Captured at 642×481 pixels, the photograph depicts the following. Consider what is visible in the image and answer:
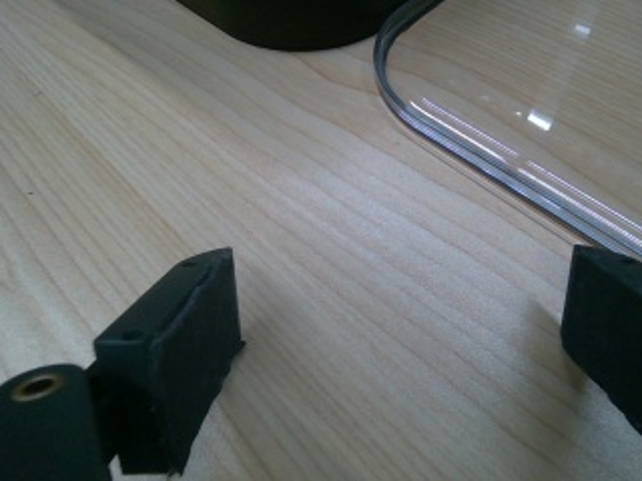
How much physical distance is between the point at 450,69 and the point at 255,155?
0.075m

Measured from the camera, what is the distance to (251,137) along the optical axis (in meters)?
0.142

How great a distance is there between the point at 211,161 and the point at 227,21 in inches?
2.47

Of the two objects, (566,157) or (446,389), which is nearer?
(446,389)

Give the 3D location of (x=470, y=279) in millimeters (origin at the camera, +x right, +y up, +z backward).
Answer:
(39, -10, -110)

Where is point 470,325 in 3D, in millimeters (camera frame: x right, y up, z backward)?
(37, -21, -104)

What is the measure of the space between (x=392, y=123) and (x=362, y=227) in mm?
41

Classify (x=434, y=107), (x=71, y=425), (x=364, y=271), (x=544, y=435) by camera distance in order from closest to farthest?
(x=71, y=425)
(x=544, y=435)
(x=364, y=271)
(x=434, y=107)

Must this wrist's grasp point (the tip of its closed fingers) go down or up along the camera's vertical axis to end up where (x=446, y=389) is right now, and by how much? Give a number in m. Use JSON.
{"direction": "down", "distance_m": 0.028}

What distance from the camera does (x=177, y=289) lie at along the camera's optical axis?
71 millimetres

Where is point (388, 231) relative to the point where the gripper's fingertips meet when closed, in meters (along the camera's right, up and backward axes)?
(-0.001, 0.009, -0.008)

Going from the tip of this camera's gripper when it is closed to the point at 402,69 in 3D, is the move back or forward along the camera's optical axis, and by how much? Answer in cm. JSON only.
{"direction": "forward", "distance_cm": 4.2}

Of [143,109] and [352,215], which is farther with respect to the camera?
[143,109]

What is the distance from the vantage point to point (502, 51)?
6.02 inches

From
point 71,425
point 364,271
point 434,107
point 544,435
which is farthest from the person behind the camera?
point 434,107

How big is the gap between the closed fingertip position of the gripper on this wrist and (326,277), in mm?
19

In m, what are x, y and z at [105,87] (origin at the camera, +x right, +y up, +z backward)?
(-0.075, 0.054, -0.161)

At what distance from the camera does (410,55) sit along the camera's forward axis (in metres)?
0.156

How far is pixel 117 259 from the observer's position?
0.399ft

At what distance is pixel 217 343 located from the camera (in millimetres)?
78

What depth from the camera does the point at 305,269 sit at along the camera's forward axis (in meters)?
0.116

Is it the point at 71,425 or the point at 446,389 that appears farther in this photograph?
the point at 446,389

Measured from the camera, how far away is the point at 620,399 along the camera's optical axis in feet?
0.225

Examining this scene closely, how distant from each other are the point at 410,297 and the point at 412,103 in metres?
0.070

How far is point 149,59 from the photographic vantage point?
167 mm

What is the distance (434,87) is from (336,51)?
0.132 feet
